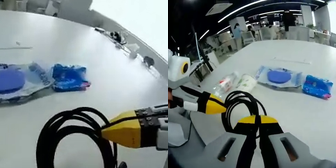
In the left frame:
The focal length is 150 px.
(1) Estimate the real-world distance between the blue packet located at (69, 76) and the blue disc located at (2, 82).
a) 19.2 centimeters b) 11.1 centimeters
Solution: a) 19.2 centimeters
(2) Estimate the real-world distance between point (72, 17) and point (15, 27).
a) 161.8 centimeters b) 259.0 centimeters c) 414.5 centimeters
Solution: b) 259.0 centimeters
(3) Estimate the real-world distance between point (72, 130) and point (150, 22).
a) 244.6 centimeters b) 124.0 centimeters
Solution: a) 244.6 centimeters
